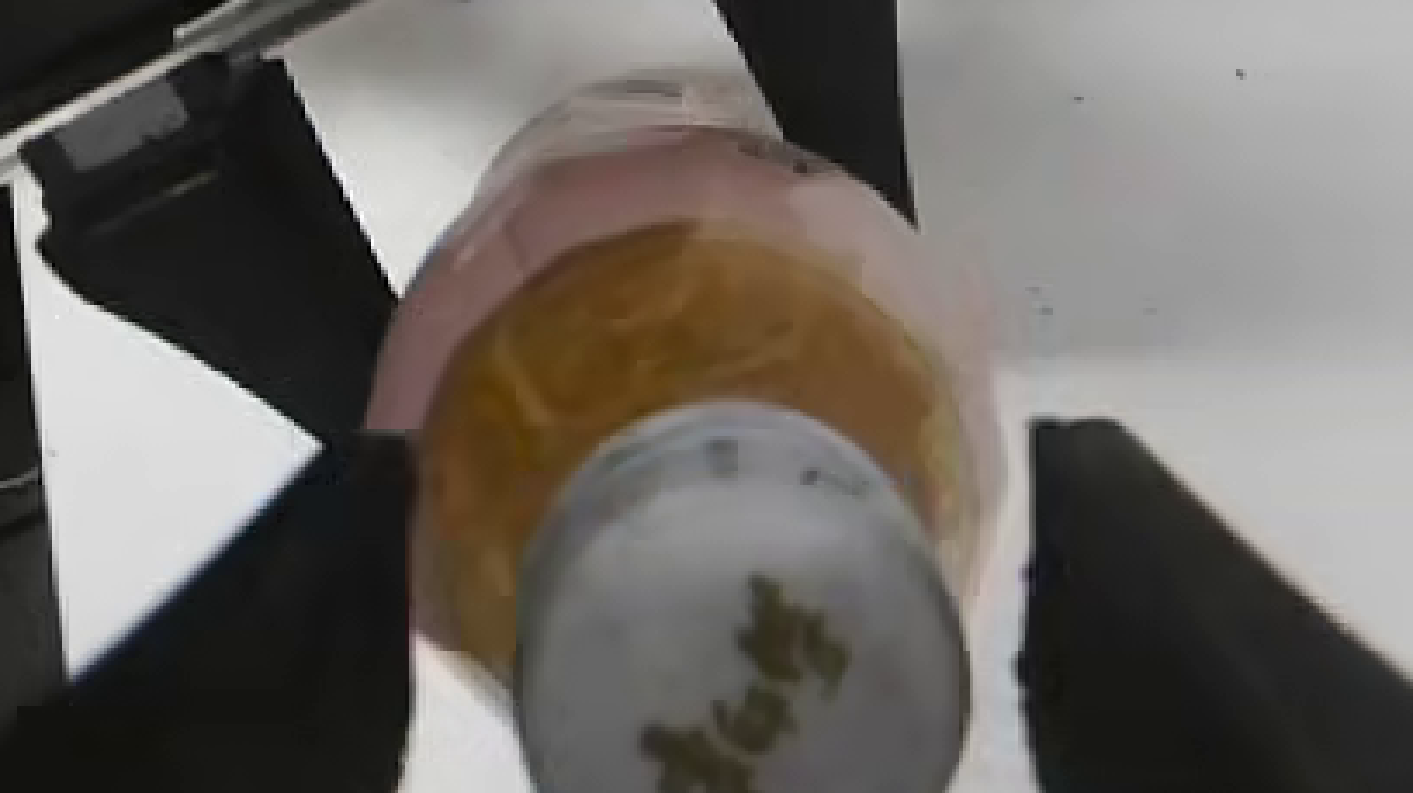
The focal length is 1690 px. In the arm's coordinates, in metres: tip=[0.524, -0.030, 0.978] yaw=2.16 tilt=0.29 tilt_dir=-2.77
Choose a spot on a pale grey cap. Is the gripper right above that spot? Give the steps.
Pale grey cap: at (739, 663)
Spot straight below the gripper: (730, 555)
Offset right in the picture ≈ -0.001 m
Offset up in the picture ≈ -0.002 m
Picture right, in the arm's axes = (cos(yaw), sin(yaw)) = (cos(2.16), sin(2.16)) = (-0.556, 0.831)
Picture up, in the arm's axes = (-sin(yaw), cos(yaw)) = (-0.831, -0.556)
Move = offset right × picture right + offset up × picture up = -0.001 × (-0.556, 0.831) + (-0.002) × (-0.831, -0.556) = (0.002, 0.000) m
Target = tip + move = (0.524, -0.030) + (0.002, 0.000) = (0.526, -0.030) m
Length of the move = √(0.002² + 0.000²) = 0.002 m
Lined up (within 0.02 m)? 0.002 < 0.02, so yes
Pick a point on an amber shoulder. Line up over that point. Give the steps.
Amber shoulder: at (635, 351)
Spot straight below the gripper: (730, 555)
Offset right in the picture ≈ -0.006 m
Offset up in the picture ≈ 0.010 m
Picture right, in the arm's axes = (cos(yaw), sin(yaw)) = (cos(2.16), sin(2.16)) = (-0.556, 0.831)
Picture up, in the arm's axes = (-sin(yaw), cos(yaw)) = (-0.831, -0.556)
Move = offset right × picture right + offset up × picture up = -0.006 × (-0.556, 0.831) + 0.010 × (-0.831, -0.556) = (-0.005, -0.011) m
Target = tip + move = (0.524, -0.030) + (-0.005, -0.011) = (0.519, -0.041) m
Length of the move = √((-0.005)² + (-0.011)²) = 0.012 m
Lined up already (within 0.02 m)? 0.012 < 0.02, so yes
